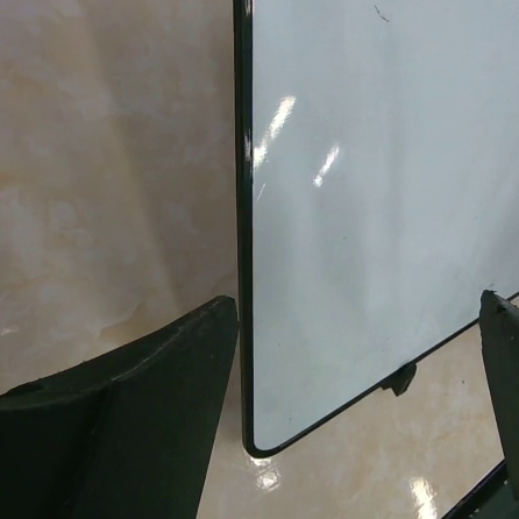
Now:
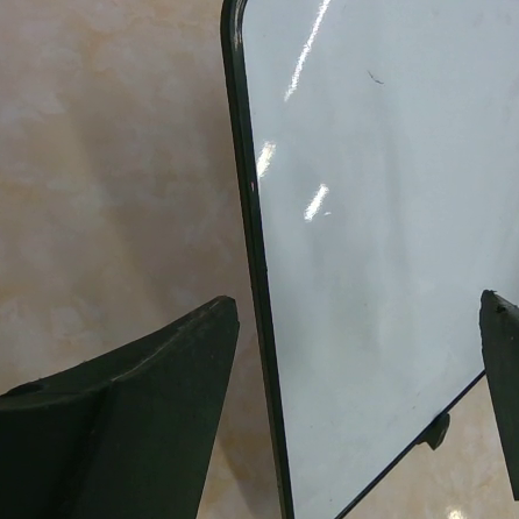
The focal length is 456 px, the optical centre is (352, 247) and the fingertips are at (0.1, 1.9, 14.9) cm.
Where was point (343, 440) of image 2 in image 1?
[310, 364]
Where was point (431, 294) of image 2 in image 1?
[414, 255]
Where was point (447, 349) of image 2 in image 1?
[422, 306]
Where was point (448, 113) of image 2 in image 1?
[453, 68]
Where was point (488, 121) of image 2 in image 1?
[492, 85]
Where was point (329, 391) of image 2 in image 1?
[301, 316]
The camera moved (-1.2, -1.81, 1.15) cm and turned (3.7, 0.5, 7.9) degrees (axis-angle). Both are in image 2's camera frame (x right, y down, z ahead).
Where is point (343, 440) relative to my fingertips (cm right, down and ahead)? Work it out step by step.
Match in image 1: (310, 364)
Lens distortion: small
With the camera's turn undone = (310, 364) rotated by (-3.7, -0.5, -7.9) degrees = (324, 401)
Parallax in y = 401 - 440 = -39 px
Pixels from centre = 401 - 247 = 154 px
Depth = (focal length * move down - pixels from centre * move ahead) / parallax = (456 * (-1.81) - 154 * 1.15) / (-39) = (-825.36 - 177.1) / (-39) = -1002.46 / (-39) = 25.7 cm
Right of the camera = (x - centre x) * depth / focal length = (343 - 352) * 25.7 / 456 = -0.5 cm
Down from the camera = (y - centre y) * depth / focal length = (440 - 247) * 25.7 / 456 = 10.9 cm
Offset = (right, down, depth) - fingertips = (-0.5, 10.9, 25.7) - (0.1, 1.9, 14.9) = (-0.6, 9.0, 10.8) cm
Is that point where the fingertips would close? no
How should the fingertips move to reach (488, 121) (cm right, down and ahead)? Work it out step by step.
Match in image 1: (492, 85)
Lens distortion: small
With the camera's turn undone = (492, 85) rotated by (-3.7, -0.5, -7.9) degrees = (464, 101)
Parallax in x = 464 - 488 = -24 px
Pixels from centre = 464 - 352 = 112 px
Depth = (focal length * move right - pixels from centre * move ahead) / parallax = (456 * (-1.2) - 112 * 1.15) / (-24) = (-547.2 - 128.8) / (-24) = -676 / (-24) = 28.2 cm
Right of the camera = (x - centre x) * depth / focal length = (488 - 352) * 28.2 / 456 = 8.4 cm
Down from the camera = (y - centre y) * depth / focal length = (121 - 247) * 28.2 / 456 = -7.8 cm
Offset = (right, down, depth) - fingertips = (8.4, -7.8, 28.2) - (0.1, 1.9, 14.9) = (8.3, -9.7, 13.3) cm
Is that point where the fingertips would close? no
